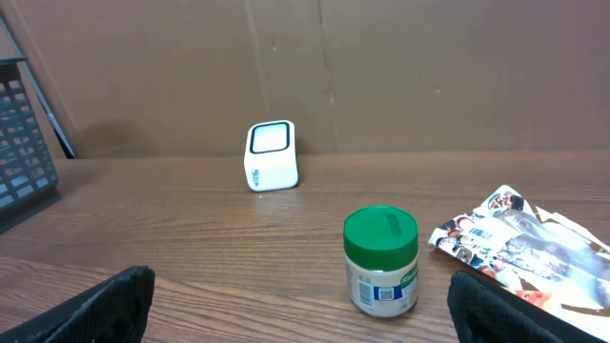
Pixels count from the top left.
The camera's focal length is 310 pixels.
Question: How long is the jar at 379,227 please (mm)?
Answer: 101 mm

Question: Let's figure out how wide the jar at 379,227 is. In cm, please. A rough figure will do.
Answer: 6 cm

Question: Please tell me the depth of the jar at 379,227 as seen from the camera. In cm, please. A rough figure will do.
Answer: 28 cm

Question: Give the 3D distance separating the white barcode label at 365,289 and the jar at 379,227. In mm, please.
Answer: 56 mm

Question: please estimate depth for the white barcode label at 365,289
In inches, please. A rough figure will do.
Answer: 11 in

